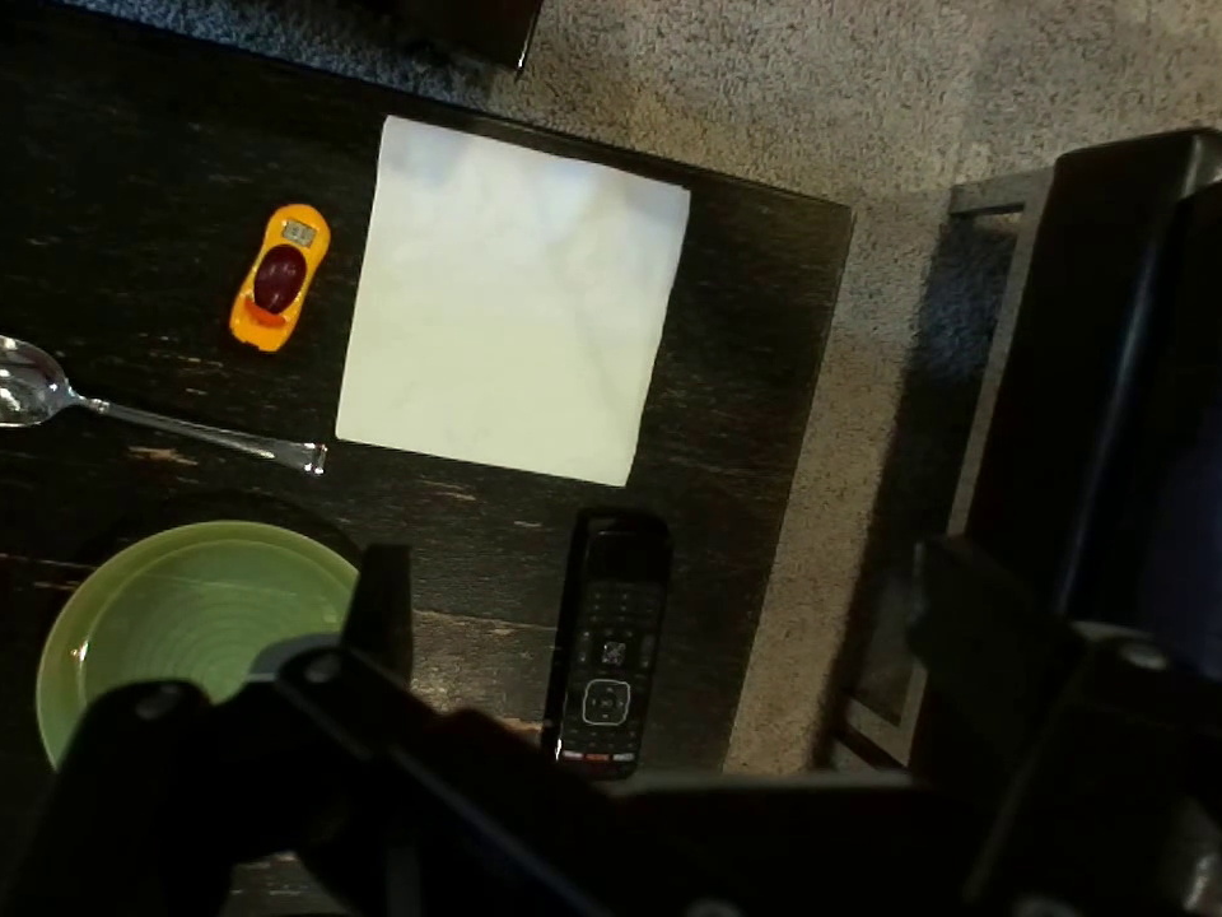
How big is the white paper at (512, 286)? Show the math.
Physical size ~ 16.5 cm
Opposite edges: (478, 462), (539, 153)
Apparent size = sqrt((539 - 478)**2 + (462 - 153)**2) = 315 px
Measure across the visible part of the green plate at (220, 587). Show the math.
Physical size ~ 16.5 cm
Opposite edges: (38, 676), (340, 558)
Apparent size = sqrt((340 - 38)**2 + (676 - 558)**2) = 324 px
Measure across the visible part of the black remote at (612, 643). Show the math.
Physical size ~ 5.8 cm
Opposite edges: (557, 635), (656, 651)
Apparent size = sqrt((656 - 557)**2 + (651 - 635)**2) = 100 px
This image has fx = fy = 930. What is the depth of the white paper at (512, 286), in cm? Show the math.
Depth = focal length * physical size / apparent size = 930 * 16.5 / 315 = 48.7 cm
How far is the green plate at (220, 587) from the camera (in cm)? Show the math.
Depth = focal length * physical size / apparent size = 930 * 16.5 / 324 = 47.4 cm
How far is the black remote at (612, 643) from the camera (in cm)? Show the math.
Depth = focal length * physical size / apparent size = 930 * 5.8 / 100 = 53.9 cm
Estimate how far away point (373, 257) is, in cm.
47.8
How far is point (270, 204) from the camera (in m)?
0.464
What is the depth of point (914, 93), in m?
0.937
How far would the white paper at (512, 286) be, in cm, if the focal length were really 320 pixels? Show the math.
Depth = focal length * physical size / apparent size = 320 * 16.5 / 315 = 16.8 cm
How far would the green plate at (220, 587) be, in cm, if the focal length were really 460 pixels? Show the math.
Depth = focal length * physical size / apparent size = 460 * 16.5 / 324 = 23.4 cm
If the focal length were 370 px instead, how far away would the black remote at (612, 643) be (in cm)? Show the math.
Depth = focal length * physical size / apparent size = 370 * 5.8 / 100 = 21.5 cm
